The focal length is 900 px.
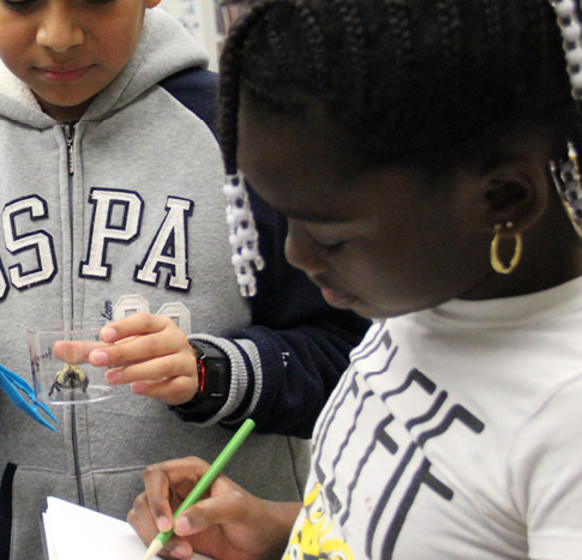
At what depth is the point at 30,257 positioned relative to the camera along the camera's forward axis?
1.13 metres

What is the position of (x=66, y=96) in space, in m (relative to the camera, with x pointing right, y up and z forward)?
(-0.28, 0.23, 1.10)

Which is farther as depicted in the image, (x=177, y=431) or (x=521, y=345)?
(x=177, y=431)

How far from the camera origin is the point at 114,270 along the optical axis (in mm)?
1113

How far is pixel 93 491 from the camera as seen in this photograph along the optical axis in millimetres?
1122

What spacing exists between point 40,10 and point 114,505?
2.01ft

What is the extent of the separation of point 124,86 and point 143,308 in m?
0.29

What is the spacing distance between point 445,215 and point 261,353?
0.52m

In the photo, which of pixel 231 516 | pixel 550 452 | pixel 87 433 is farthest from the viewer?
pixel 87 433

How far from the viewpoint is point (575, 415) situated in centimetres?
56

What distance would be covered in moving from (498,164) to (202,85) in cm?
66

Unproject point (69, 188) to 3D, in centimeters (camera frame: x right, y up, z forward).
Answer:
(-28, 12, 113)

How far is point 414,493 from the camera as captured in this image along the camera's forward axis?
660 millimetres

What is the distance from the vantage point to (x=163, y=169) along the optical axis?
114 centimetres

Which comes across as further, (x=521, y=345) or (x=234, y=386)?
(x=234, y=386)

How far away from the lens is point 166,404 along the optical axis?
1.13 m

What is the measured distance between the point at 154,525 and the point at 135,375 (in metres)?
0.16

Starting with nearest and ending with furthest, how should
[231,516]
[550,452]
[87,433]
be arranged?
[550,452]
[231,516]
[87,433]

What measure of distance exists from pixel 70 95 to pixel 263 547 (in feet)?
1.93

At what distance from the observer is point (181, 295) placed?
3.68 ft

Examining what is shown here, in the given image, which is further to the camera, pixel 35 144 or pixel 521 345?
pixel 35 144

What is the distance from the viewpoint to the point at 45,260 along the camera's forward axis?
3.68 ft

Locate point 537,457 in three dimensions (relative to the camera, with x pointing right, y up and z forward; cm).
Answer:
(15, -11, 57)
